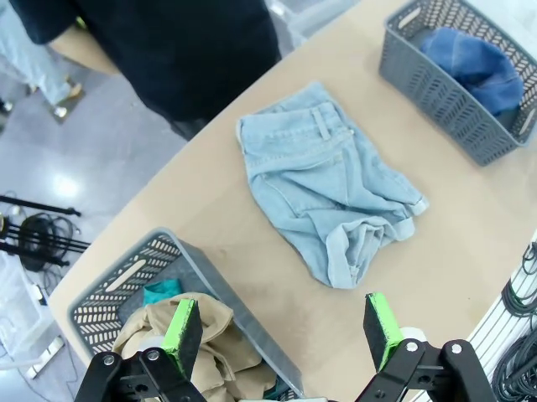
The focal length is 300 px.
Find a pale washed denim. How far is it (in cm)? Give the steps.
Pixel: (321, 183)
Endpoints: (257, 113), (379, 248)
Span in pixels = √((379 − 257)² + (248 − 113)²) = 182 px
Actual span ≈ 27.6 cm
Depth = focal length × actual span / span in pixels = 300 × 27.6 / 182 = 45.5 cm
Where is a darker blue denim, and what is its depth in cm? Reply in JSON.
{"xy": [472, 60], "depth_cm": 36.4}
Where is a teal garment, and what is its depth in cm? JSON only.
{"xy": [155, 292], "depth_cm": 45.8}
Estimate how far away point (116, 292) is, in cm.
42.5
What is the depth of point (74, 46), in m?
0.421
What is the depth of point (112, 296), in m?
0.424
